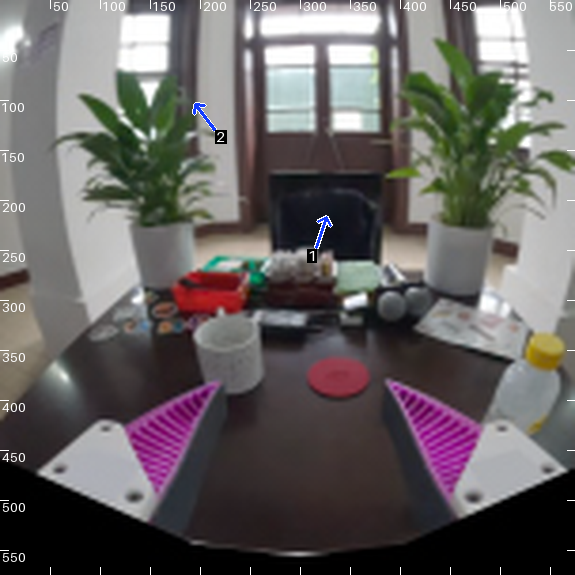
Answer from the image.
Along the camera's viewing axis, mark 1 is 110.7 centimeters out.
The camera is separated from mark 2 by 301.9 centimeters.
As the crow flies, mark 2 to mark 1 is 278.5 centimeters.
